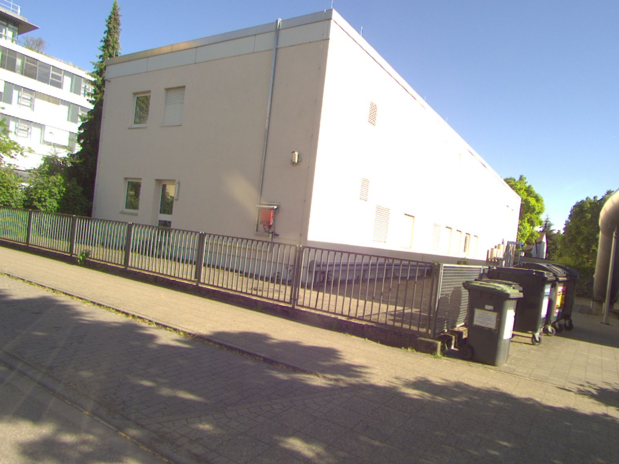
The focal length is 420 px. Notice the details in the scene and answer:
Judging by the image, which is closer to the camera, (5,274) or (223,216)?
(5,274)

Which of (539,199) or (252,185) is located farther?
(539,199)

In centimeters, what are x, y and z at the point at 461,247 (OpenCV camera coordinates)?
(1019, 101, 2742)

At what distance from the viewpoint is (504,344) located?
542 cm

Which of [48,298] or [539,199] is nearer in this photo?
[48,298]

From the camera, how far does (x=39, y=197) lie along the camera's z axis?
1906 centimetres

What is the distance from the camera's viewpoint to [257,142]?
14.9m

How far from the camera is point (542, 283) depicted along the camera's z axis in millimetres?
7086

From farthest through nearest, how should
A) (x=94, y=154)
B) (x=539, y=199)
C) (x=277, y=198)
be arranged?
(x=539, y=199) → (x=94, y=154) → (x=277, y=198)

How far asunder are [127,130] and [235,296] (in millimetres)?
14291

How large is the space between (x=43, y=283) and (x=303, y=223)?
23.4ft

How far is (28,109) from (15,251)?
4443cm

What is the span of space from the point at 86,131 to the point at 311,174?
1698cm

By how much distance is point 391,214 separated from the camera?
59.4 ft

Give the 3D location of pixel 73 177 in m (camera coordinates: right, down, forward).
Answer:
(-13.09, -2.87, 24.68)

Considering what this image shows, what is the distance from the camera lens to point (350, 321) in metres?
6.64

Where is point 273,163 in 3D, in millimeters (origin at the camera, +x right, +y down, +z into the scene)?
(-1172, -2202, 14345)

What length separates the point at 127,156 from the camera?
63.3 feet

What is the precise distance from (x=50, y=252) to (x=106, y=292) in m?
5.86

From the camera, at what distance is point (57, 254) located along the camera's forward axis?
1217 cm

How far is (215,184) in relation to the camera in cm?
1591

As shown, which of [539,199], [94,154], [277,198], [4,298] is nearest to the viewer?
[4,298]

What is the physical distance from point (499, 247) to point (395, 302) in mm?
28087
